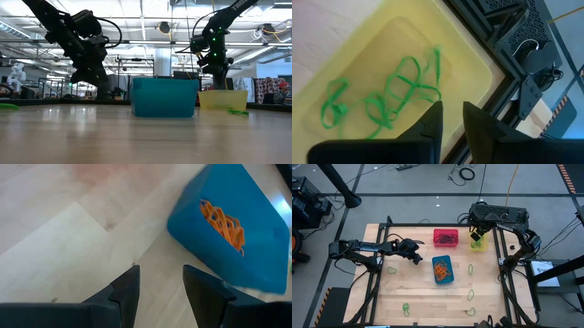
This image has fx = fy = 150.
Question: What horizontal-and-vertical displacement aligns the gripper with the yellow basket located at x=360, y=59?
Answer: left 9.9 centimeters, up 2.1 centimeters

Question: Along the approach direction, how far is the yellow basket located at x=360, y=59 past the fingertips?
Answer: about 7.0 centimeters

